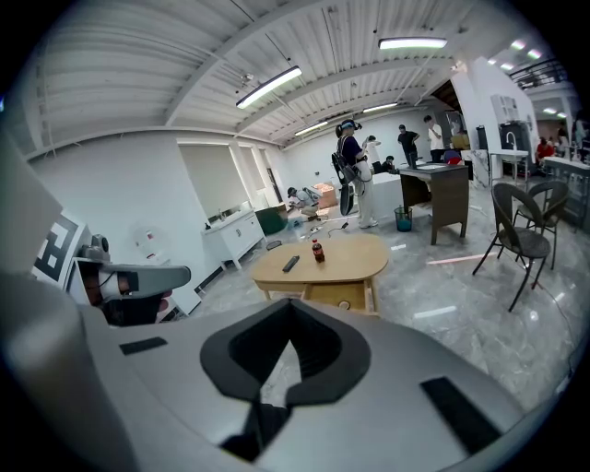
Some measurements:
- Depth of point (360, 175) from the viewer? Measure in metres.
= 1.597
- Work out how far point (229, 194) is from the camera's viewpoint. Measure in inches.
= 118.0
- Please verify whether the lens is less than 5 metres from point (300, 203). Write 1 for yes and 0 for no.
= 1
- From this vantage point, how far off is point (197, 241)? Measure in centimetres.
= 205.7
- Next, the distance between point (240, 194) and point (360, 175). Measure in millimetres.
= 2782
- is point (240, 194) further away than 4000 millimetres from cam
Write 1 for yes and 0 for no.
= 0
